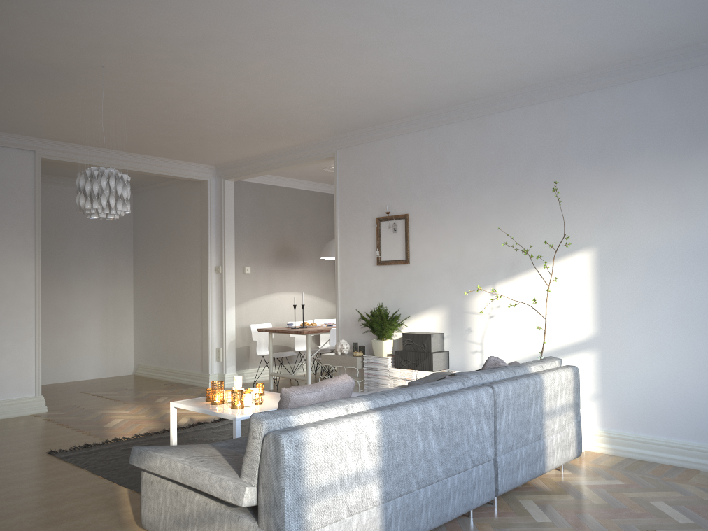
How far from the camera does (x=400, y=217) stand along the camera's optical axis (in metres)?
5.85

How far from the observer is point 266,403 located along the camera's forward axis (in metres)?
3.91

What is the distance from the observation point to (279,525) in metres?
2.25

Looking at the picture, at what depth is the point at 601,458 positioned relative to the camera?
4357mm

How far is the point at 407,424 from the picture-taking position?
9.06ft

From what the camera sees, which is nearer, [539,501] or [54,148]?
[539,501]

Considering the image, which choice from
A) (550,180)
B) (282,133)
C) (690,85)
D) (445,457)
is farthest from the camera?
(282,133)

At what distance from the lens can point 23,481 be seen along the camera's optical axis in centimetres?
399

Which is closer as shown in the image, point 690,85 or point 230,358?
point 690,85

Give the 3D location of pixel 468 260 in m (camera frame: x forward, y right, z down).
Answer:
(5.35, 0.99, -0.04)

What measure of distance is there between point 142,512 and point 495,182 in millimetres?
3654

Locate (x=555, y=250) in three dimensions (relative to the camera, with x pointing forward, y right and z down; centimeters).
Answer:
(481, 156, -12)

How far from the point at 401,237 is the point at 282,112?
5.16 feet

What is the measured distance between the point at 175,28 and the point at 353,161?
282 centimetres

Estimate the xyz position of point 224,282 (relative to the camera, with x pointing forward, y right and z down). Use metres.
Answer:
(7.82, -1.63, 0.21)

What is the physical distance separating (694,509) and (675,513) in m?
0.14

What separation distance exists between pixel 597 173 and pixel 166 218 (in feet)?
19.3

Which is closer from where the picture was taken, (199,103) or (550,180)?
(550,180)

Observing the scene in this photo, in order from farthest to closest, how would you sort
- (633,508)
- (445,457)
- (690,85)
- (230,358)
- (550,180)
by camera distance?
(230,358)
(550,180)
(690,85)
(633,508)
(445,457)

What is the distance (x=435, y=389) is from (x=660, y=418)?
2104 millimetres

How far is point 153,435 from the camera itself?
5197 millimetres

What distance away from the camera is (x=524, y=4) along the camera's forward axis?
3.47 m

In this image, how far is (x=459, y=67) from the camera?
4444mm
